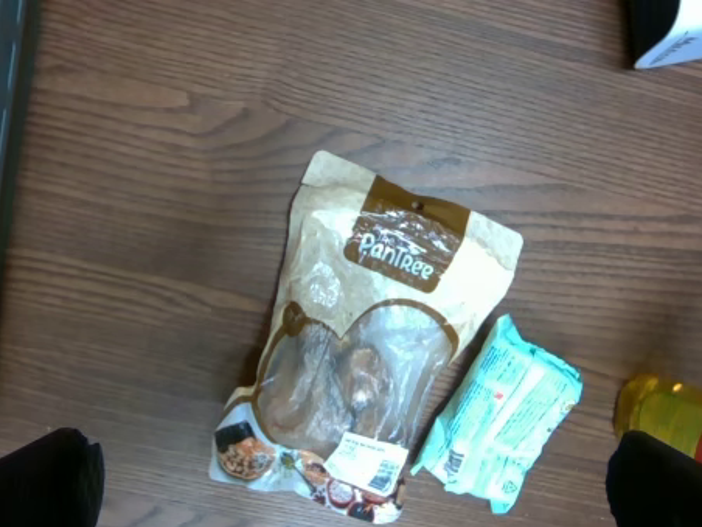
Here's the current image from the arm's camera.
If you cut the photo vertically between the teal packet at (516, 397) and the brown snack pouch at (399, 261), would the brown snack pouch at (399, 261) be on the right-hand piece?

no

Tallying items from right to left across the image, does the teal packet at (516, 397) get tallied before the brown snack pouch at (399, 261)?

yes

